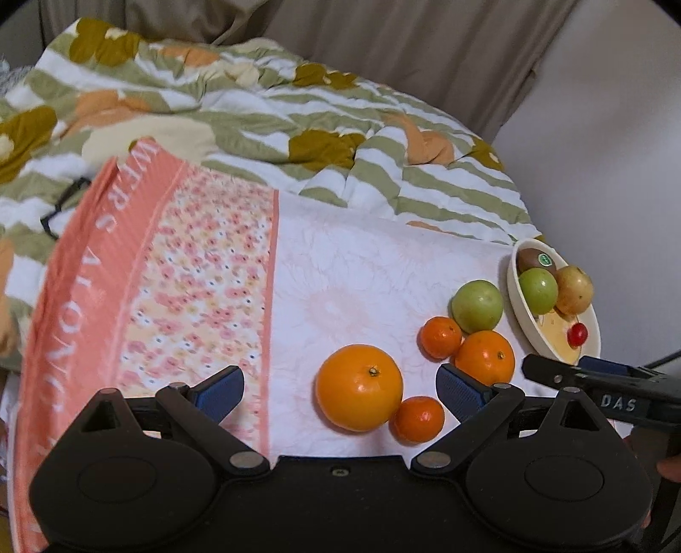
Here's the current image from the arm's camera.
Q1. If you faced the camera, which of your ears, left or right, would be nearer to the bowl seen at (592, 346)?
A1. left

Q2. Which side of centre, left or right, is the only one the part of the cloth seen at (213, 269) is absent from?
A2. right

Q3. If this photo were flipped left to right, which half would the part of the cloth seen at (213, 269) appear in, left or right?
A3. right

